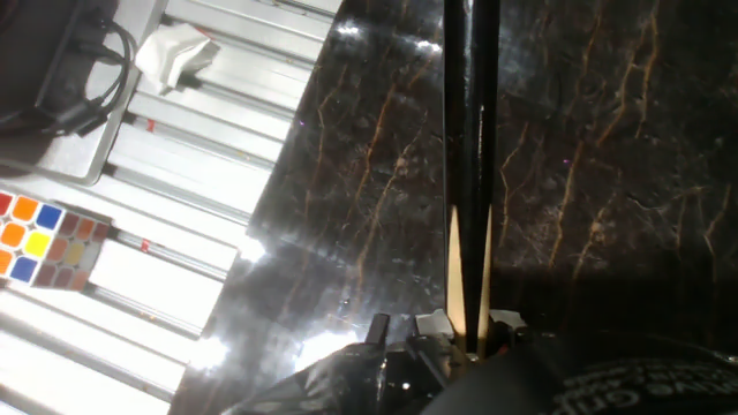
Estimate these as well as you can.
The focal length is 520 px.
[request] How far is the surface at column 584, row 284 from where the picture was taken? Reply in plain English.
[reply] I'd estimate 365mm.
[request] What's the range from the camera to the surface at column 586, row 38? Reply in plain English.
[reply] I'd say 408mm.
[request] Depth reading at the surface at column 337, row 104? Reply in plain English.
[reply] 410mm from the camera.
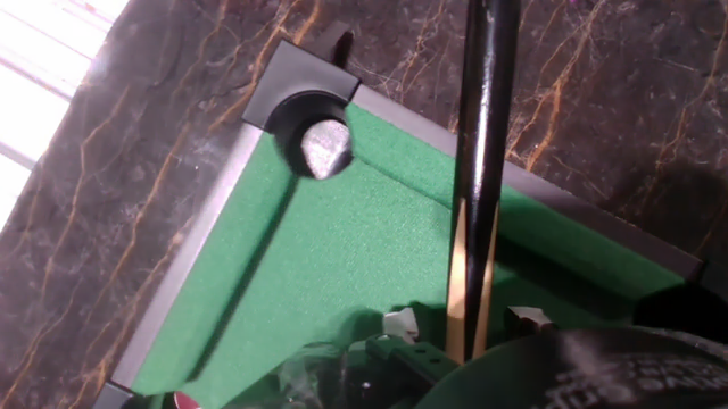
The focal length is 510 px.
[request] How far is the surface at column 634, row 189 from where the picture was taken? Reply in plain English.
[reply] I'd estimate 282mm.
[request] What's the range from the camera to the surface at column 489, row 148? Reply in plain English.
[reply] I'd say 178mm.
[request] Depth reading at the surface at column 610, row 160? Reply in plain English.
[reply] 283mm from the camera.
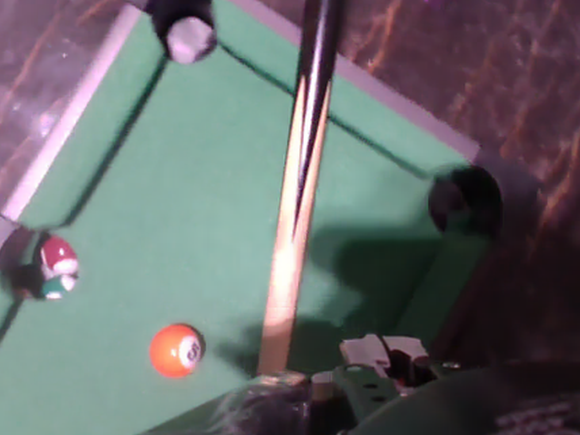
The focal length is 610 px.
[request] How far is the surface at column 450, row 11 from where the picture was taken? Reply in plain English.
[reply] I'd estimate 401mm.
[request] What's the range from the camera to the surface at column 50, row 210? Reply in plain English.
[reply] I'd say 304mm.
[request] Depth reading at the surface at column 142, row 44? Reply in plain English.
[reply] 309mm from the camera.
